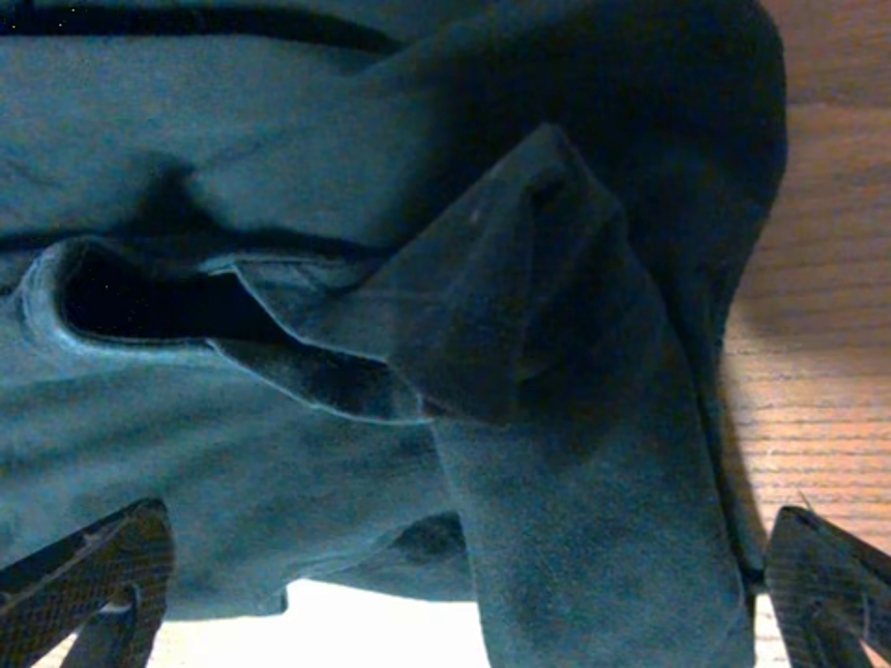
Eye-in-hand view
[request] Distance of the garment at (x=316, y=249) from the gripper fingertips? No need to be exact. Tell me briefly.
[reply] Estimated at 84 mm.
